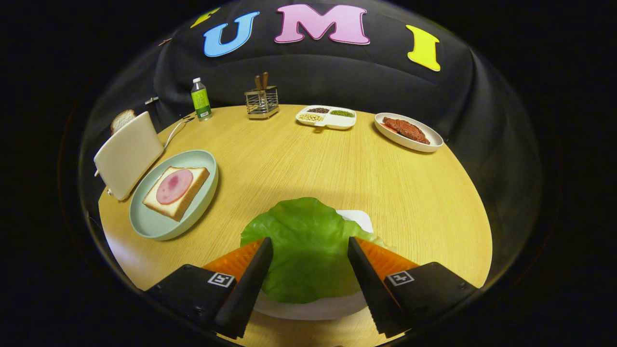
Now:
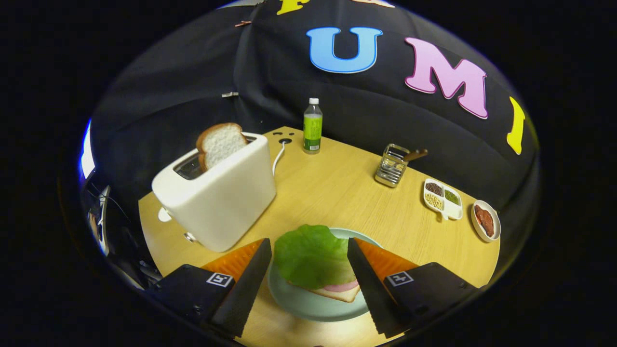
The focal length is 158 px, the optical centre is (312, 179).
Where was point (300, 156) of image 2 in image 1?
[195, 125]
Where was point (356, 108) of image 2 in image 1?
[240, 75]
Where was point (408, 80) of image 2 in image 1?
[276, 38]
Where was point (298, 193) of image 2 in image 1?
[181, 146]
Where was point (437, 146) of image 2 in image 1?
[322, 80]
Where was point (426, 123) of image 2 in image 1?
[301, 64]
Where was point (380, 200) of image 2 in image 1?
[246, 131]
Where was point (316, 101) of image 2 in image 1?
[198, 79]
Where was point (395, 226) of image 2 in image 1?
[252, 144]
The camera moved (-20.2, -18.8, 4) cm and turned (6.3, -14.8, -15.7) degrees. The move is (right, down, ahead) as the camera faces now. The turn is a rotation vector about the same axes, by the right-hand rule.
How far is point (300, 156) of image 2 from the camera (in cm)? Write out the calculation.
Same point in image 1: (195, 125)
Lens distortion: too large to triangulate
Depth by eye: about 51.6 cm
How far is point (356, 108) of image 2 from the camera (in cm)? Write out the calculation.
Same point in image 1: (240, 75)
Lens distortion: too large to triangulate
Depth by eye: about 54.3 cm
